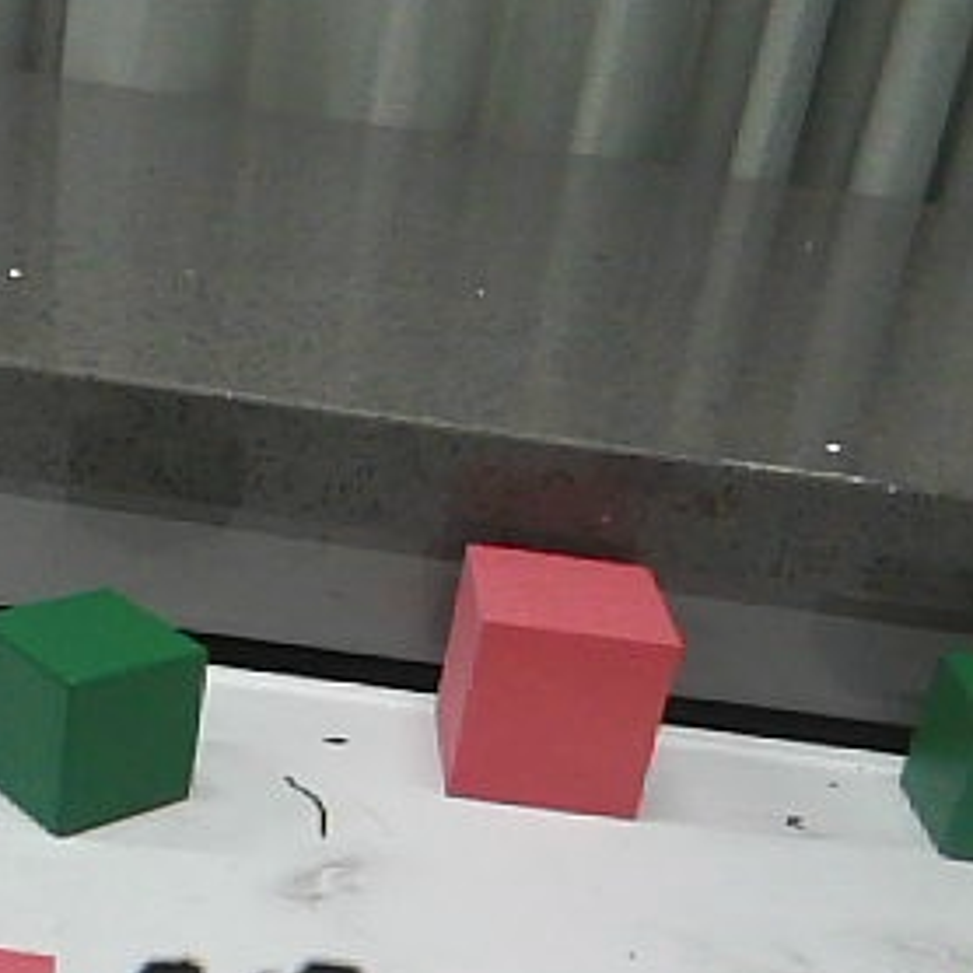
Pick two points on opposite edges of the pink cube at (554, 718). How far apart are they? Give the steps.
Physical size ≈ 8.1 cm
Opposite edges: (542, 807), (578, 558)
Size in the image = √((578 - 542)² + (807 - 558)²) = 252 px
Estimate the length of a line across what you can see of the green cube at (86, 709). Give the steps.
Physical size ≈ 6.9 cm
Opposite edges: (81, 828), (92, 594)
Size in the image = √((92 - 81)² + (828 - 594)²) = 234 px
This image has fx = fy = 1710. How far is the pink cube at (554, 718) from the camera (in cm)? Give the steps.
Distance from the camera = focal length × physical size / size in the image = 1710 × 8.1 / 252 = 55.0 cm
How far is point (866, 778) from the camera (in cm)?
57.3
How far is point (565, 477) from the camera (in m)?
0.551
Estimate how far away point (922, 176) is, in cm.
112.7
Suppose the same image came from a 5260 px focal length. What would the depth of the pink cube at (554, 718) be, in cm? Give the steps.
Distance from the camera = focal length × physical size / size in the image = 5260 × 8.1 / 252 = 169.1 cm
